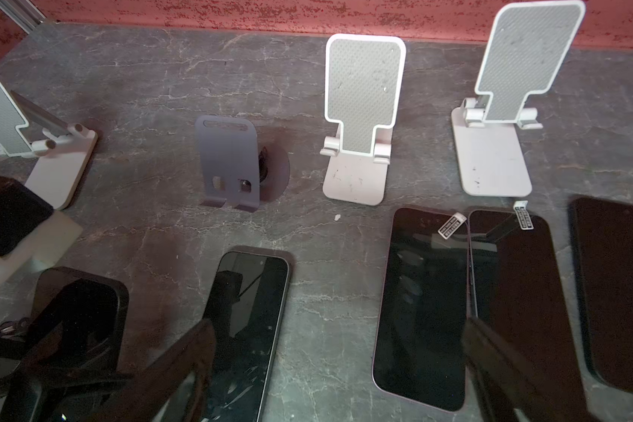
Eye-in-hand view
- Does the darker phone at pixel (418, 369) measure wider than 3 centimetres across? (Y/N)
- Y
